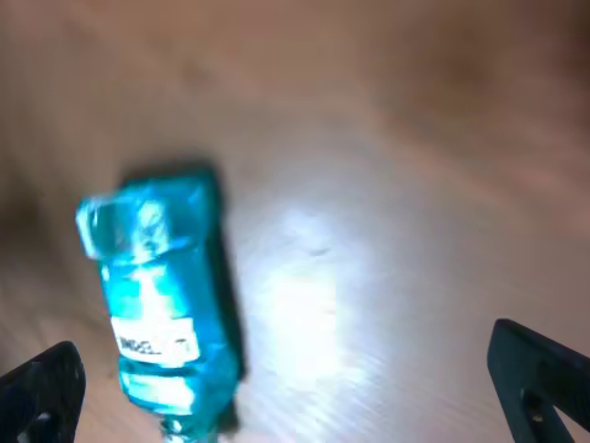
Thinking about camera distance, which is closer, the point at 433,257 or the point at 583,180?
the point at 583,180

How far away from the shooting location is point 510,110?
0.165m

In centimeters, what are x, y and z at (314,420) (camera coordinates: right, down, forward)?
(1.1, 11.4, 22.9)

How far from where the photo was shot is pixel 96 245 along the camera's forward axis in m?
0.214

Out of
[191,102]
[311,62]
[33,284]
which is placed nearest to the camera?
[311,62]

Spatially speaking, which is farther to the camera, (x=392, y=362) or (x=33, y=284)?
(x=33, y=284)

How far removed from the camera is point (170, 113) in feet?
0.713

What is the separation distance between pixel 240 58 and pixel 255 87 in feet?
0.054

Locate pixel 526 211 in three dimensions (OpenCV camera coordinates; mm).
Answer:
(96, -4, 170)

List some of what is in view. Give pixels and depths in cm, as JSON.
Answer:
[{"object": "bottle", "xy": [160, 307], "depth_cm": 21.0}]

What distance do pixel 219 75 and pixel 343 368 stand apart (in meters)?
0.167

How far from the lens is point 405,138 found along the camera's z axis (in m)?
0.180

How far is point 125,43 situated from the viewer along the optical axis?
0.217 m

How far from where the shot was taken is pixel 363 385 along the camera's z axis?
8.40 inches

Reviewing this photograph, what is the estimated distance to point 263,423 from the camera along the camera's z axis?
24.1cm

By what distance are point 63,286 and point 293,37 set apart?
0.230 meters

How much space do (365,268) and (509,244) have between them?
0.208 feet

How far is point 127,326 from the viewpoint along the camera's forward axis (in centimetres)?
22.2
